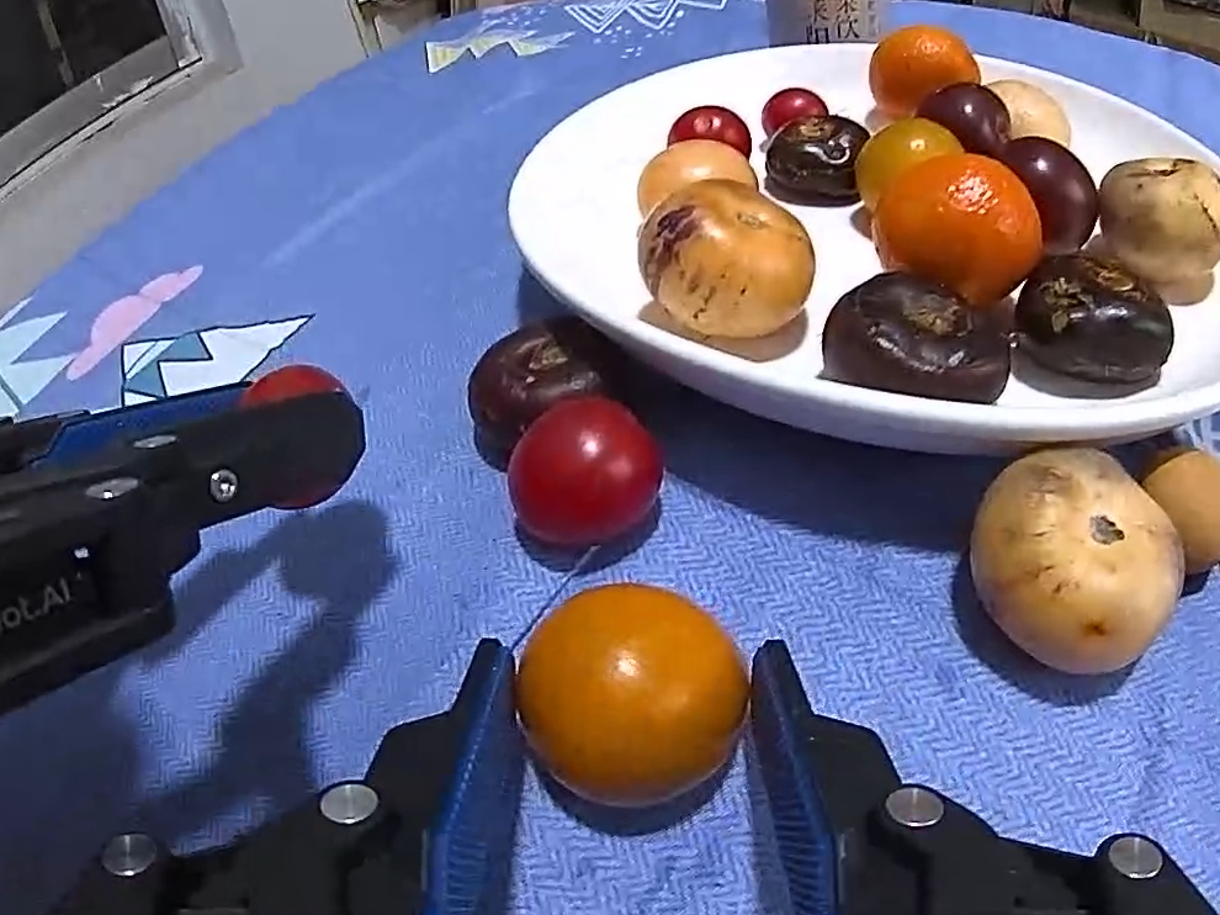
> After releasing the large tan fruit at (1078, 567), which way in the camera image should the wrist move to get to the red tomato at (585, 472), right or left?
left
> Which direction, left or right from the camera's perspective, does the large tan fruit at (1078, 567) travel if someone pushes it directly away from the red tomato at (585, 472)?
right
